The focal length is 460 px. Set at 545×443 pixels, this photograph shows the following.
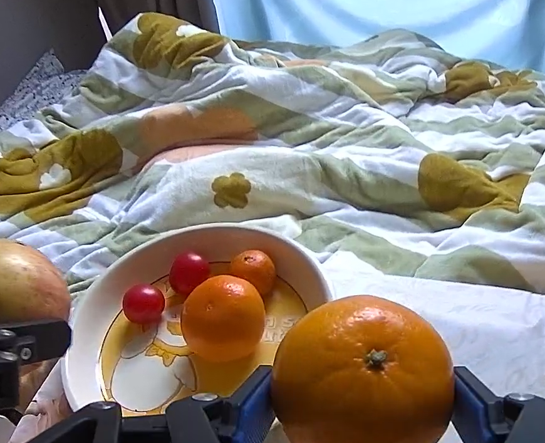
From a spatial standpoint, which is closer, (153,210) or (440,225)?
(440,225)

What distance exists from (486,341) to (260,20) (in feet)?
4.704

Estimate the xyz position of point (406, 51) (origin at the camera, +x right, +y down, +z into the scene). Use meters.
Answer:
(0.308, -0.418, 1.044)

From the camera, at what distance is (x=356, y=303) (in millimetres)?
123

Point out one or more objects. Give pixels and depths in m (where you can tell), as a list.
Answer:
- bowl (91, 318): 0.325 m
- crumpled striped duvet (354, 143): 0.788 m
- pear (9, 284)

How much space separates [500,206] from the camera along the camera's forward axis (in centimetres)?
58.2

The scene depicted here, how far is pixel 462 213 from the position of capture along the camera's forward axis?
621 millimetres

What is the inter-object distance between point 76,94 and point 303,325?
3.456 ft

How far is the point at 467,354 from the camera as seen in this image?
0.273 meters

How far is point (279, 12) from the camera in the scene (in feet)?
4.710

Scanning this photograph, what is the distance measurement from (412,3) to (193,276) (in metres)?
1.237

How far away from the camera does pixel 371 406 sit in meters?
0.103

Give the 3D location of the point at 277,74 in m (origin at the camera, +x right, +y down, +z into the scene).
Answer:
(0.002, -0.280, 0.868)

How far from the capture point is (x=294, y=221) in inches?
27.39

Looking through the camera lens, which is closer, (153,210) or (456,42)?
(153,210)

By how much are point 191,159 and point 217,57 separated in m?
0.291

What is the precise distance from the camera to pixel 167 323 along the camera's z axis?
0.333m

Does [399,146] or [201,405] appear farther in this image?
[399,146]
